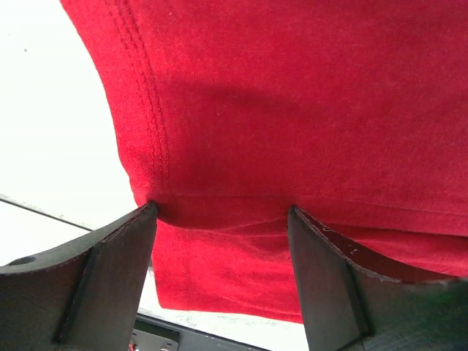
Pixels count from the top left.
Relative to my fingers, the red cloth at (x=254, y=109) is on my right.
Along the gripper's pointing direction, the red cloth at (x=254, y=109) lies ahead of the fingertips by 0.01 metres.
